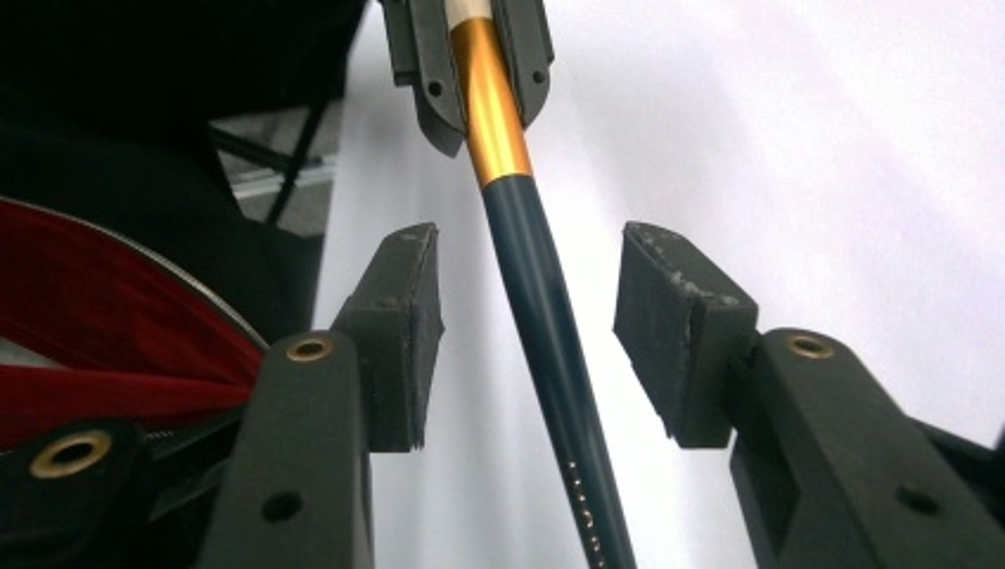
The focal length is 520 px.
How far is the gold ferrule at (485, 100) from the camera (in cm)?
11.1
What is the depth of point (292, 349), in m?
0.072
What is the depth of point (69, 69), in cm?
28.1
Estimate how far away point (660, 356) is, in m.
0.090
